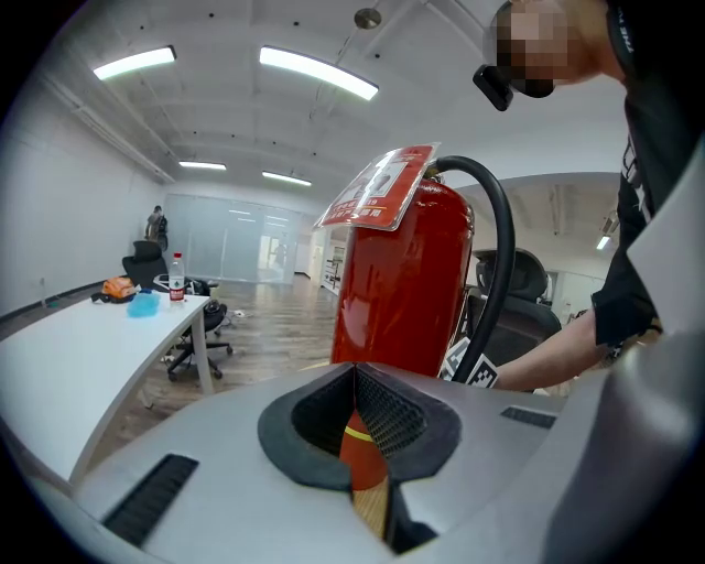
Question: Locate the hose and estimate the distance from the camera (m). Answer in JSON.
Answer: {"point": [501, 253], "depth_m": 0.097}

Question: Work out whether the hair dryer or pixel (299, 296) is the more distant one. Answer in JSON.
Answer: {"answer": null}

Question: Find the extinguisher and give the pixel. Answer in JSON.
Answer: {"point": [402, 286]}

